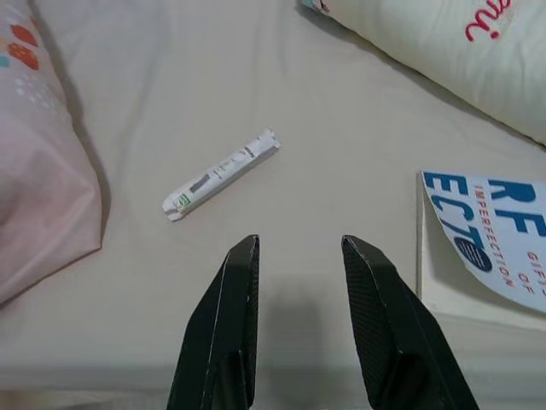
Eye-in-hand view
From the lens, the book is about twenty-nine centimetres away.
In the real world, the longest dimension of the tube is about fifteen centimetres.
